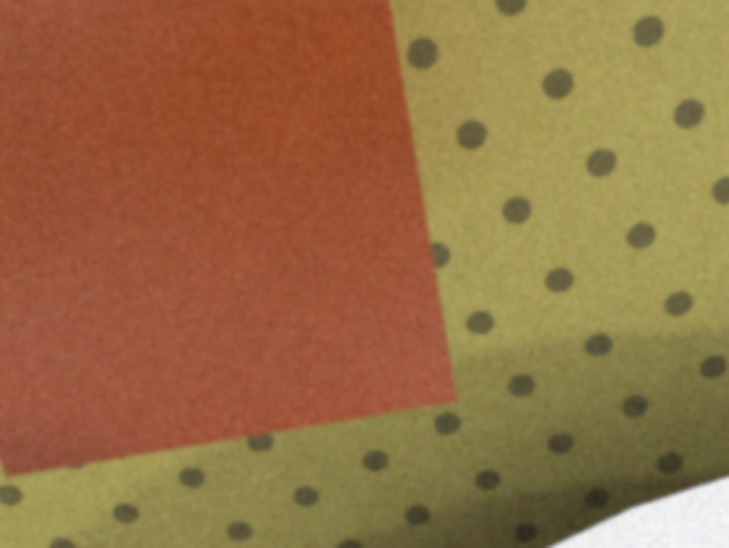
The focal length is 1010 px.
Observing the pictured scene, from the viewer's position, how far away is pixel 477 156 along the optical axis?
0.428ft

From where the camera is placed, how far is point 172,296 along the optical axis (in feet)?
0.29

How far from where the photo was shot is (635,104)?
0.419 ft

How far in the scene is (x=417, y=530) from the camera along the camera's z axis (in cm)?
15.9

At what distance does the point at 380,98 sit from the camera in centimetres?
8.1

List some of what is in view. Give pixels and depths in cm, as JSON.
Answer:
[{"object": "block", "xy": [159, 172], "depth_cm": 8.3}]
